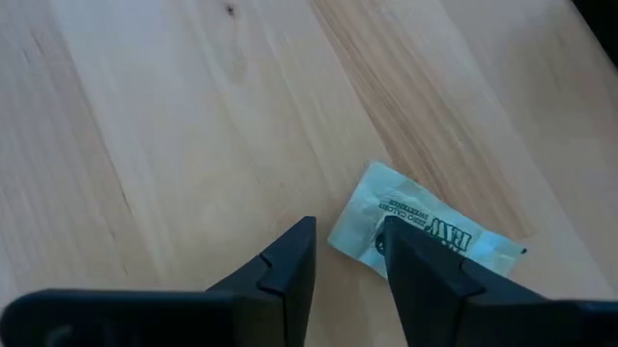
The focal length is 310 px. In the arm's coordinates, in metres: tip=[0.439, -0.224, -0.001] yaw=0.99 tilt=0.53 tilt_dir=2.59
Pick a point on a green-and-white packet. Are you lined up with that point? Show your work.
Green-and-white packet: at (389, 196)
Where the gripper would land: (341, 231)
Offset right in the image ≈ 0.017 m
Offset up in the image ≈ 0.012 m
Image right, in the arm's axes = (cos(yaw), sin(yaw)) = (cos(0.99), sin(0.99)) = (0.549, 0.836)
Image up, in the arm's axes = (-sin(yaw), cos(yaw)) = (-0.836, 0.549)
Move = offset right * image right + offset up * image up = 0.017 * (0.549, 0.836) + 0.012 * (-0.836, 0.549) = (-0.001, 0.021) m
New position = tip + move = (0.439, -0.224) + (-0.001, 0.021) = (0.438, -0.203) m
Length of the move = sqrt((-0.001)^2 + 0.021^2) = 0.021 m
Lined up (within 0.02 m)? 0.021 >= 0.02, so no
